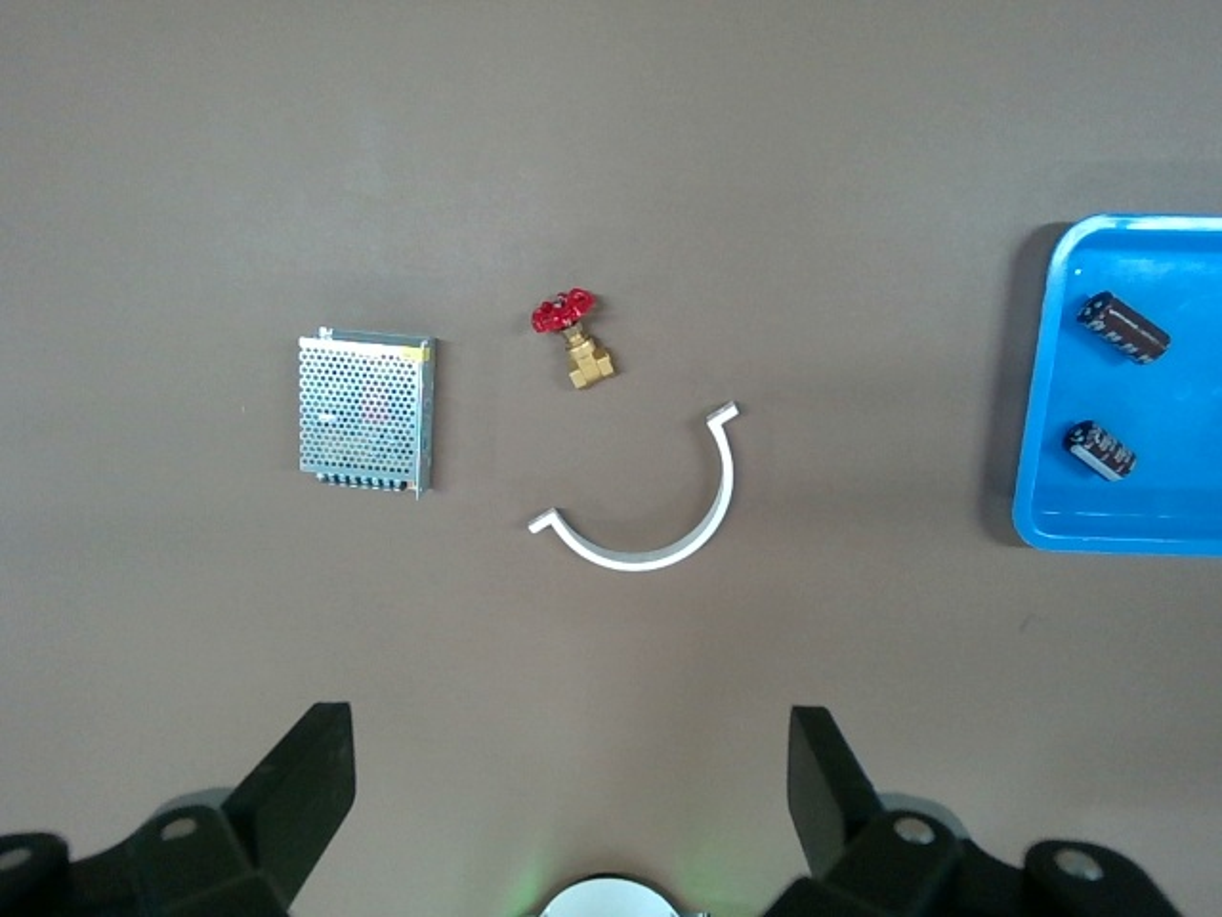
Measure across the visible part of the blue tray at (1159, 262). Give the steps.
Real span ~ 26.6 cm
Edges: (1117, 216), (1117, 553)
Span in the image = 553 - 216 = 337 px
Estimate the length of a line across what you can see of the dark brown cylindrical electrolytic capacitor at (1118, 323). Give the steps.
Real span ~ 6.9 cm
Edges: (1086, 301), (1161, 354)
Span in the image = sqrt((1161 - 1086)**2 + (354 - 301)**2) = 92 px
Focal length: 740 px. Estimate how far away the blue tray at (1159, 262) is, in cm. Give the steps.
Depth = focal length * real span / span in the image = 740 * 26.6 / 337 = 58.4 cm
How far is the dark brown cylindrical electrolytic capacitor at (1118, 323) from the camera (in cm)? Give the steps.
Depth = focal length * real span / span in the image = 740 * 6.9 / 92 = 55.5 cm
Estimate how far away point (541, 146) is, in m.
0.577
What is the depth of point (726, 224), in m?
0.585
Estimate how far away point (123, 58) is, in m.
0.573
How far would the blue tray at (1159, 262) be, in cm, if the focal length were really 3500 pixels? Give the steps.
Depth = focal length * real span / span in the image = 3500 * 26.6 / 337 = 276.3 cm
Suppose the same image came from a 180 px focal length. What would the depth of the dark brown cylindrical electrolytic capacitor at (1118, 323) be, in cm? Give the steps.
Depth = focal length * real span / span in the image = 180 * 6.9 / 92 = 13.5 cm
